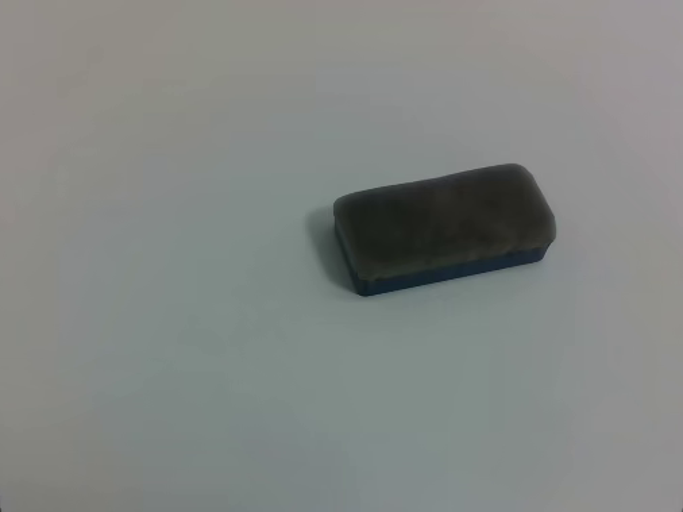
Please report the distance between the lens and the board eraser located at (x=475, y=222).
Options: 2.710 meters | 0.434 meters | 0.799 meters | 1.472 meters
0.434 meters

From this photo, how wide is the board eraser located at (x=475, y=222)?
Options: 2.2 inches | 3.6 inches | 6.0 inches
2.2 inches

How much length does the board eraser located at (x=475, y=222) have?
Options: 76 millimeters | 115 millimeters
115 millimeters

